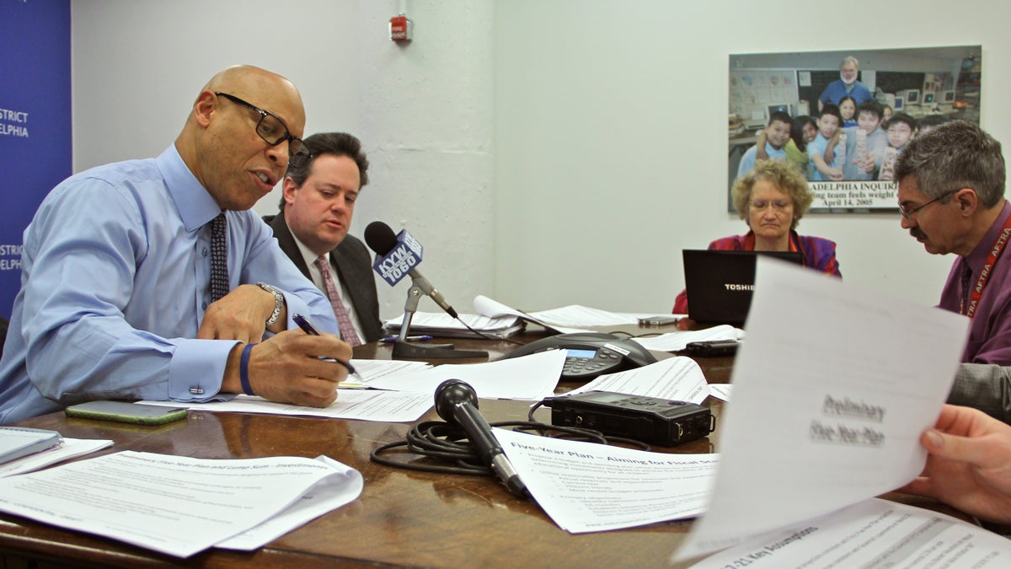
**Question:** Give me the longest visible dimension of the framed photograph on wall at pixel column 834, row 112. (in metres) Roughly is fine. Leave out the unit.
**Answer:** 1.0

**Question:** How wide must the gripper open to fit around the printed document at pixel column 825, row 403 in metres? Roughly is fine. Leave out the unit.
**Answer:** 0.2

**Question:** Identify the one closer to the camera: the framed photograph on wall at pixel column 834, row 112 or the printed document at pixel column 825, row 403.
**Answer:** printed document

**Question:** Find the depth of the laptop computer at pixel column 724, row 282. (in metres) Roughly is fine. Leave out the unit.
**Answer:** 2.8

